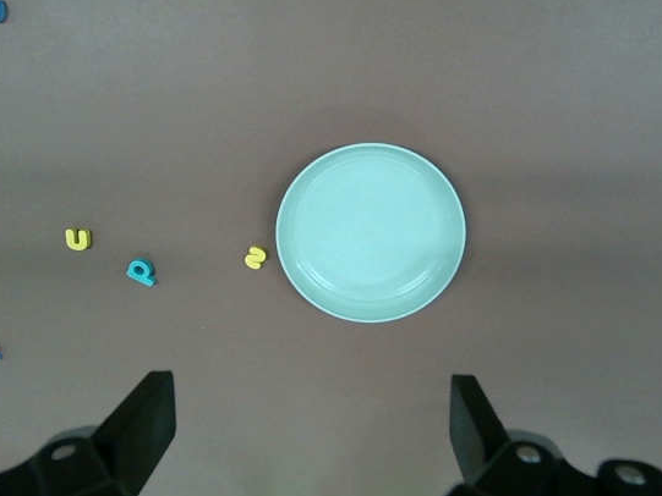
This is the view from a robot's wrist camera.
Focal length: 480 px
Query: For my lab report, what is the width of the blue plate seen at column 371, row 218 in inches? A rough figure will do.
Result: 8 inches
